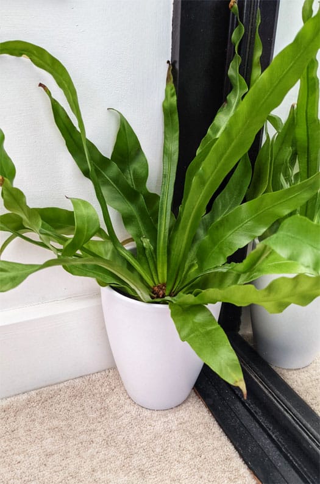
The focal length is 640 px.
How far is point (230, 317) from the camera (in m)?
0.863
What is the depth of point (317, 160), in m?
0.699
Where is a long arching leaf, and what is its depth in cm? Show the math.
Location: (167, 174)
Opposite edges: (160, 281), (169, 64)
Size in pixels = sqrt((169 - 160)**2 + (281 - 64)**2) = 217 px
Real size ~ 25.2 cm
Depth = focal length * real size / size in pixels = 640 * 25.2 / 217 = 74.3 cm
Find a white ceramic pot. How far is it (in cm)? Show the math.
Location: (150, 350)
Opposite edges: (108, 287), (180, 403)
Size in pixels = sqrt((180 - 108)**2 + (403 - 287)**2) = 137 px
Real size ~ 15.4 cm
Depth = focal length * real size / size in pixels = 640 * 15.4 / 137 = 71.9 cm
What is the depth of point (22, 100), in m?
0.711
